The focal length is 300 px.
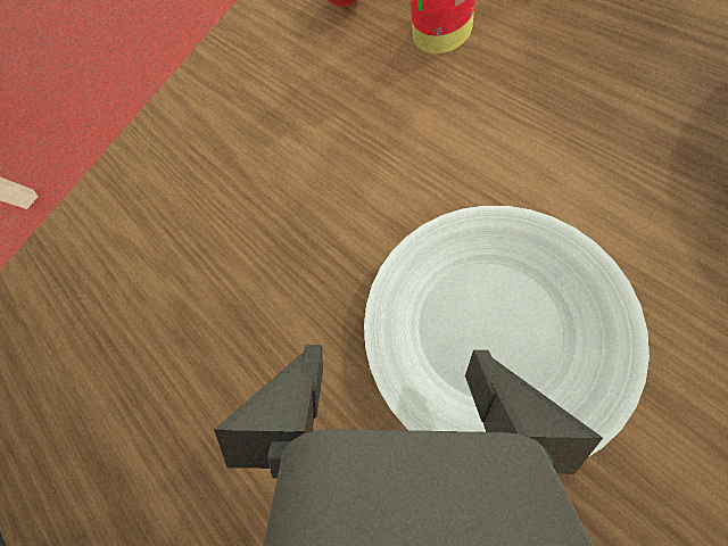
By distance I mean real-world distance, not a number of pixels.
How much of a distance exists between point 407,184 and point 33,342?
35.5 centimetres

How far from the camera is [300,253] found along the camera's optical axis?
0.755 ft

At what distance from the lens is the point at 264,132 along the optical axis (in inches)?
10.34

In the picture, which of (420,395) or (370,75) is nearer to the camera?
(420,395)

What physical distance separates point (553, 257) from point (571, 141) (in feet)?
0.284

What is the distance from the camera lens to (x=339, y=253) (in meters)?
0.223

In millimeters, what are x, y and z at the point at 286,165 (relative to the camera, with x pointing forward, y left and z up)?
(250, 64, 89)

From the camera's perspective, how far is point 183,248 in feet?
0.840

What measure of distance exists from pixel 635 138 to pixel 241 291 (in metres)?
0.289

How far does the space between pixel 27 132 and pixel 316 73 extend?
232.0cm

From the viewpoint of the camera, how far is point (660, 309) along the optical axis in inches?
6.75

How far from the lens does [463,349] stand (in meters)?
0.186

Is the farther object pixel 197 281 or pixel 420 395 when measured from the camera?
pixel 197 281

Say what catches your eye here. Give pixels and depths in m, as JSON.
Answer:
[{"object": "plate", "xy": [509, 311], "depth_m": 0.185}]

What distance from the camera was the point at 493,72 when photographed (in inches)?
8.89

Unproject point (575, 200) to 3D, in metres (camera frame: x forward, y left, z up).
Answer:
(0.194, -0.135, 0.046)

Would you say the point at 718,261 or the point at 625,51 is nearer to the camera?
the point at 718,261

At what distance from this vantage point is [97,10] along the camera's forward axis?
173.2cm
